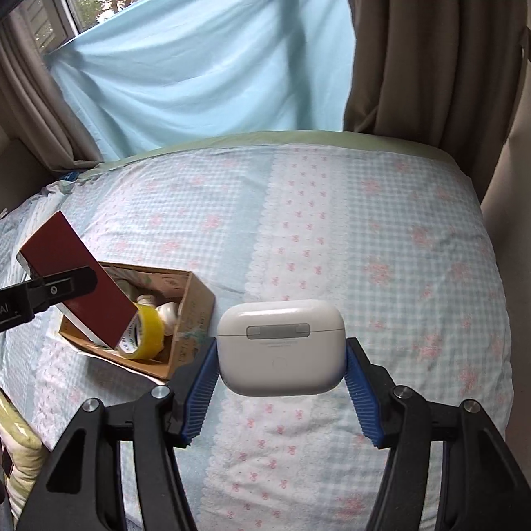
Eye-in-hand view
From this vantage point, how far off is the yellow tape roll? About 34 cm.
So how far away from us is the white earbud case in this picture? About 10 cm.
Can you tell whether the white earbud case is broader than 10 cm? (Y/N) N.
how far apart the blue-and-white checked quilt located at (382, 235) and the yellow tape roll located at (141, 342) About 46 cm.
